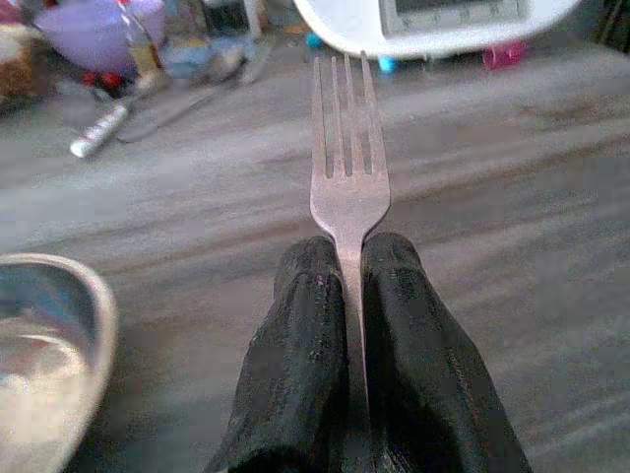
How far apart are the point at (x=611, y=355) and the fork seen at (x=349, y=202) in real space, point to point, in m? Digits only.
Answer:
0.101
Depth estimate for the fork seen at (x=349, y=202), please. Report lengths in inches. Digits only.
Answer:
4.4
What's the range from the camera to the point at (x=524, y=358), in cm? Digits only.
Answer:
13.1
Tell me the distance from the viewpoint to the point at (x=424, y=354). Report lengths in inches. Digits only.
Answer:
2.4
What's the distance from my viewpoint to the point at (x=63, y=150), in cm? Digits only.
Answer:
31.8
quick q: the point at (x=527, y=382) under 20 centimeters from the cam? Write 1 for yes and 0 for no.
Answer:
1
